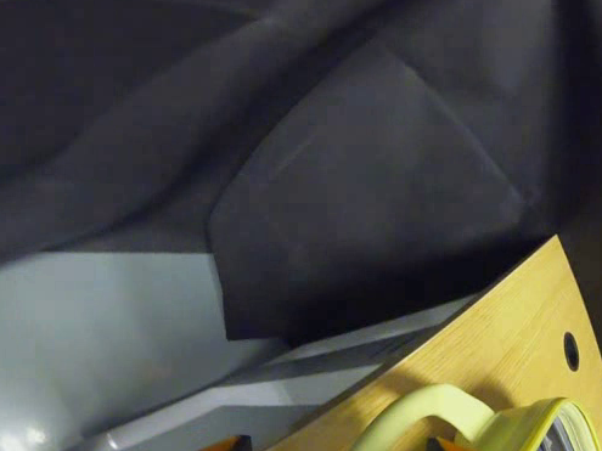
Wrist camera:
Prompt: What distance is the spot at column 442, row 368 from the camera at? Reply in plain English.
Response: Maybe 23 cm.

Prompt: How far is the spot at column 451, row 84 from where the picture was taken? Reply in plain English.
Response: The camera is 52 cm from the spot at column 451, row 84.

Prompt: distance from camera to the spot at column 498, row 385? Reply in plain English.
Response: It's roughly 27 cm from the lens.

